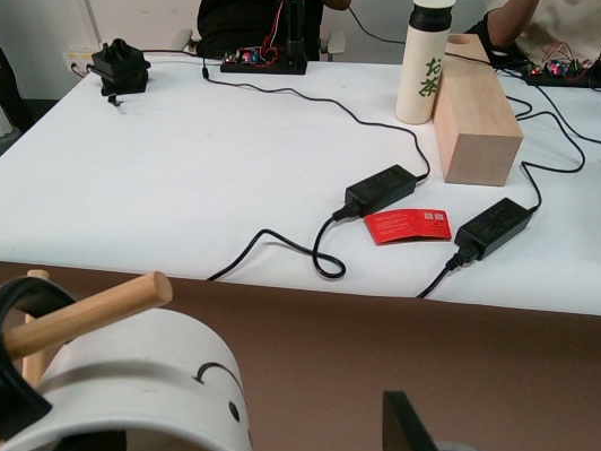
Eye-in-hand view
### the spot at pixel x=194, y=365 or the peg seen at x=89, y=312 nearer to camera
the peg seen at x=89, y=312

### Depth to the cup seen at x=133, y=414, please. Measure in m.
0.121 meters

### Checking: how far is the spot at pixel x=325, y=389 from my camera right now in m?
0.448 meters

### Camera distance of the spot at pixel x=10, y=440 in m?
0.114 meters

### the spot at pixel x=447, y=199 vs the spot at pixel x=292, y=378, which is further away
the spot at pixel x=447, y=199

